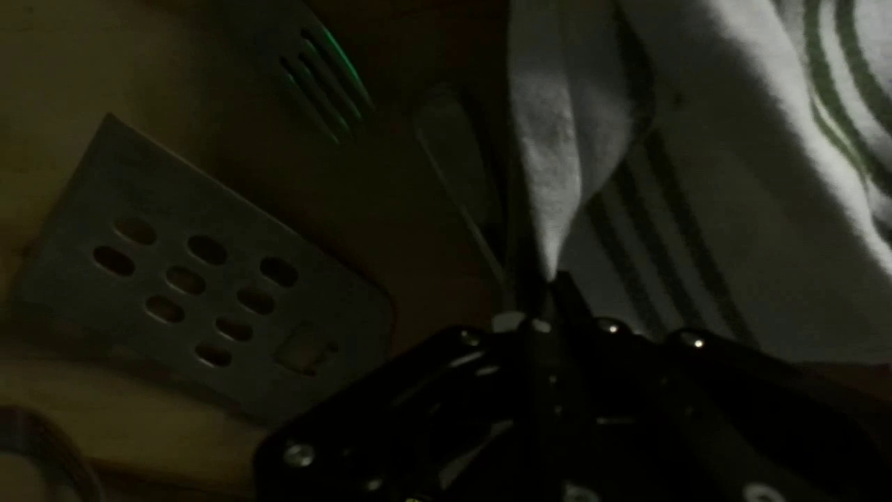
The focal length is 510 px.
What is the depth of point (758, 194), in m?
0.15
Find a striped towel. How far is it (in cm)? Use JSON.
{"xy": [683, 255], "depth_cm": 16.4}
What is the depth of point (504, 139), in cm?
18.3
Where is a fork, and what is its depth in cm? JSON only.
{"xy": [293, 46], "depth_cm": 17.5}
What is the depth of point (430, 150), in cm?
18.7
